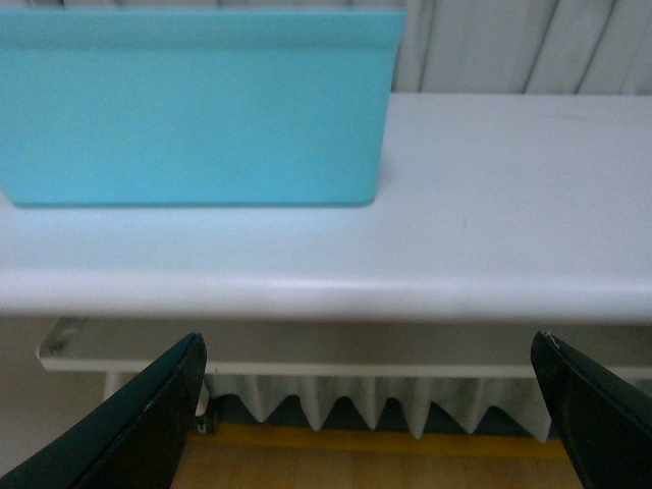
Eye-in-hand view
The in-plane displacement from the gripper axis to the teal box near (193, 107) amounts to 8.9 cm to the left and 2.2 cm up.
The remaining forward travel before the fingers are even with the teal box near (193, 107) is 17.8 cm.
